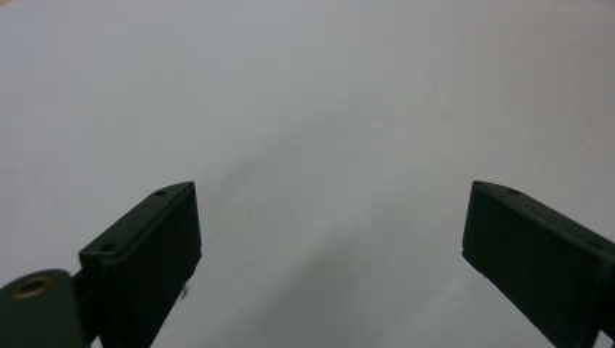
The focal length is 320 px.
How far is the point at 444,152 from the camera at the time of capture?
16.9 centimetres

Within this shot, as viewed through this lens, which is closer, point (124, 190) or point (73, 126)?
point (124, 190)

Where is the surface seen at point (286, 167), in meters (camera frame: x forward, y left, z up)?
(0.176, 0.012, 0.004)

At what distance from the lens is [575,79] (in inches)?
7.21

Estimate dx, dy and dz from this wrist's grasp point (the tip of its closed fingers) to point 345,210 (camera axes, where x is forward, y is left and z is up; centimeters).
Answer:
(4.6, -1.0, -1.1)

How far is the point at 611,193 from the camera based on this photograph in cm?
15.0

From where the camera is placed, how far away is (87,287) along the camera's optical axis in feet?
0.199

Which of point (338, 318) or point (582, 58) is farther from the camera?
point (582, 58)

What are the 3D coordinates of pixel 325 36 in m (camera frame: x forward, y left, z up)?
(0.223, -0.013, 0.098)

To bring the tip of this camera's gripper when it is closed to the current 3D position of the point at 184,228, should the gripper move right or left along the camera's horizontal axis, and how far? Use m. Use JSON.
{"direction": "left", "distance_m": 0.043}

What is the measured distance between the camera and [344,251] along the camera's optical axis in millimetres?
150

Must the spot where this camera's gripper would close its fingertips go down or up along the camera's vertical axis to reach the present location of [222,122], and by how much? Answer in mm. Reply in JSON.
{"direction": "up", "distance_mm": 40}

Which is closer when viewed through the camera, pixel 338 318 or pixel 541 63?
pixel 338 318

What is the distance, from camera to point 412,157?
0.558 ft

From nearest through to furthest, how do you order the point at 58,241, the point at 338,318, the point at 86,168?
1. the point at 338,318
2. the point at 58,241
3. the point at 86,168

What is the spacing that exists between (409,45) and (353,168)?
0.102 meters

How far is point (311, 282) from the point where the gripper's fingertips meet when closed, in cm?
5.4

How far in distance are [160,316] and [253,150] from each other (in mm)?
120

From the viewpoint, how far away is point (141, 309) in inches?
2.58

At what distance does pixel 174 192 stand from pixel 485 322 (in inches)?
5.21

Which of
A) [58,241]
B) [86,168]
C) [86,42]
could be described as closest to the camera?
[58,241]

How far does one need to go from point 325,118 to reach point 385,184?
0.180 ft

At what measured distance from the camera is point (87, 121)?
21.0 centimetres

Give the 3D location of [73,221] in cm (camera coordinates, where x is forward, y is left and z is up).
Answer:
(17.5, 13.1, -2.6)

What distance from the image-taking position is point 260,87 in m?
0.207

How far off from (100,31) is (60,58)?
1.50 inches

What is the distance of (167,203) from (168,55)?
7.58 inches
